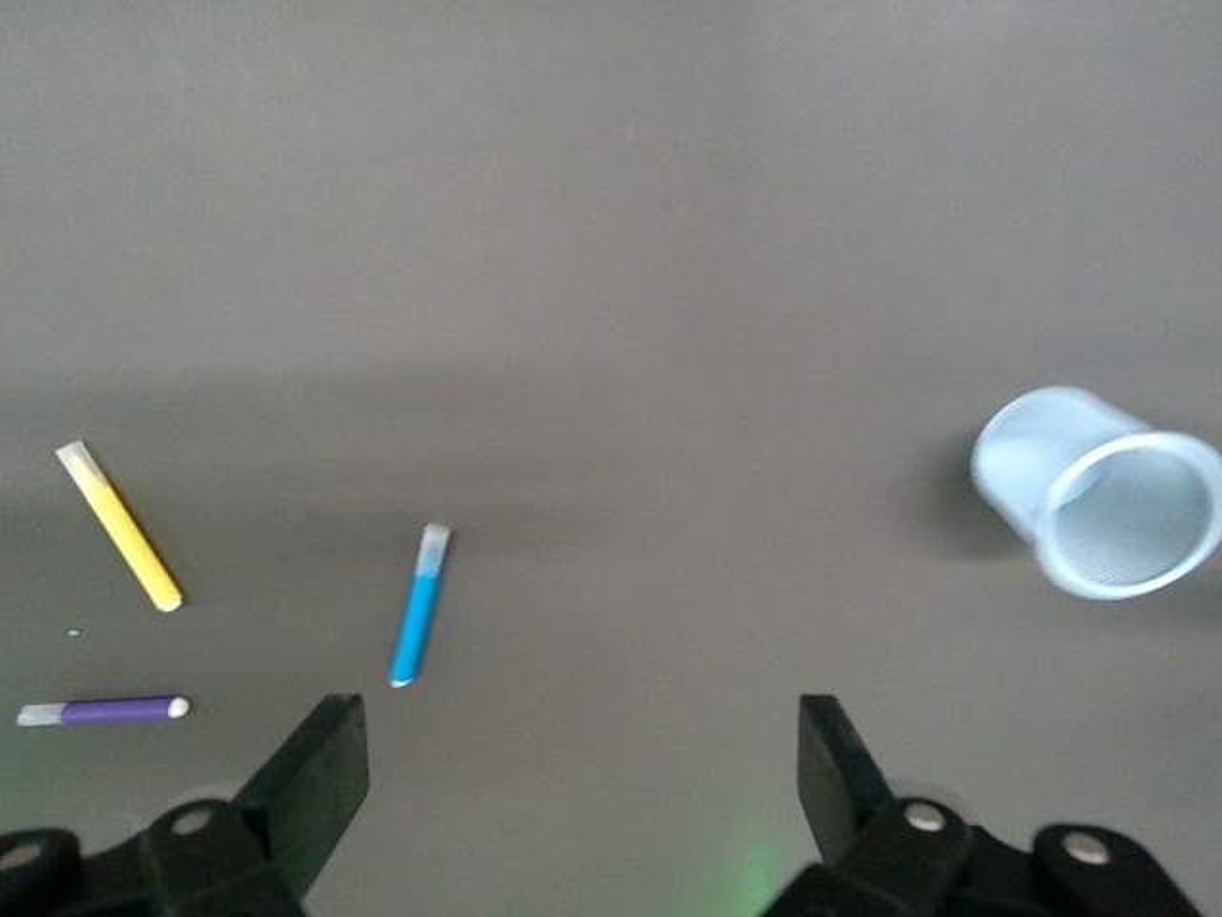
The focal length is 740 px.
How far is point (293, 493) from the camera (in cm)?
48.8
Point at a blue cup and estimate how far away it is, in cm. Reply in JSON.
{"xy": [1102, 497], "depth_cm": 43.9}
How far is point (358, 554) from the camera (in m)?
0.50
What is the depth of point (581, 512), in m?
0.48
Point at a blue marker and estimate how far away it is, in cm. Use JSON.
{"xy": [419, 606], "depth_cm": 50.5}
